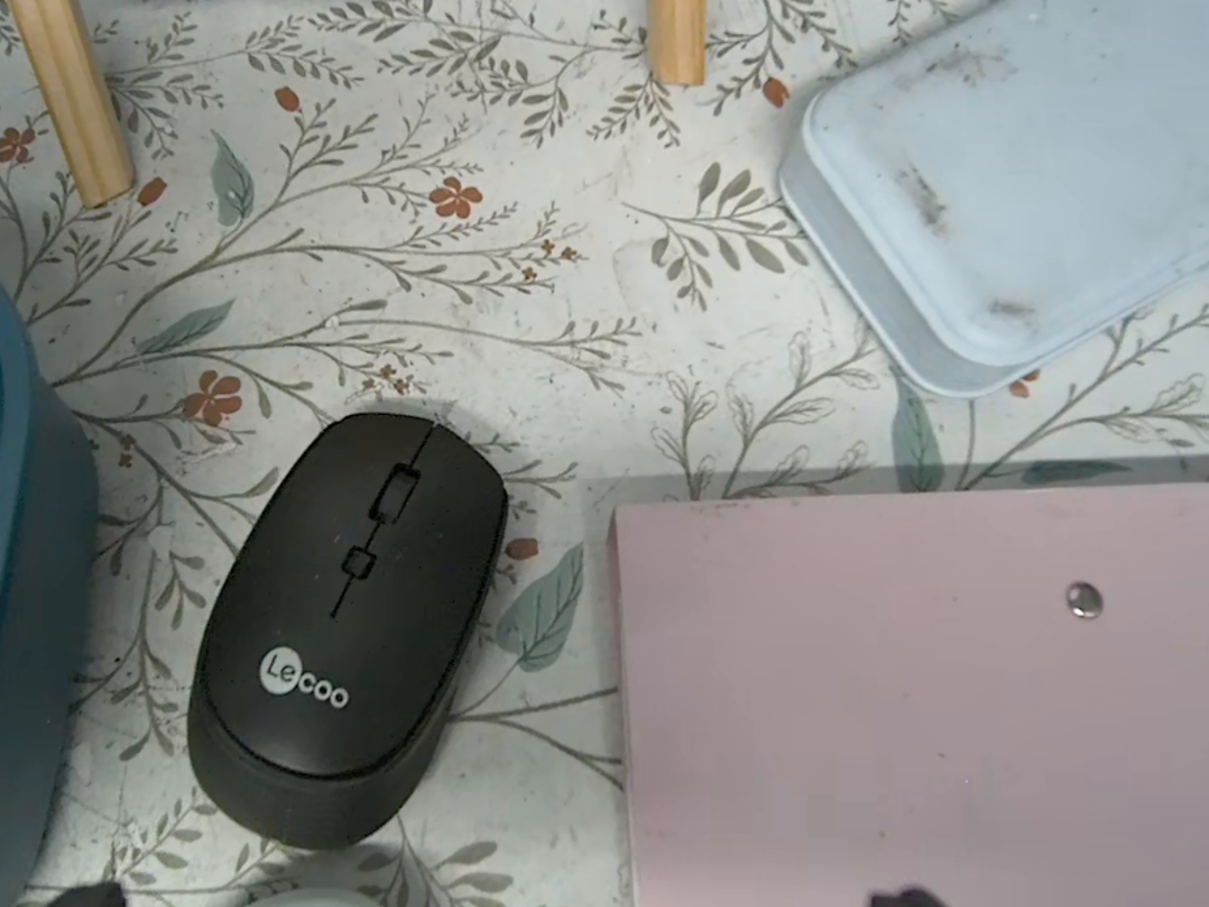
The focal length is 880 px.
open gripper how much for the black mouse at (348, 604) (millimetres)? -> 56 millimetres
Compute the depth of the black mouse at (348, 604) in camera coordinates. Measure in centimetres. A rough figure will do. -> 20 centimetres
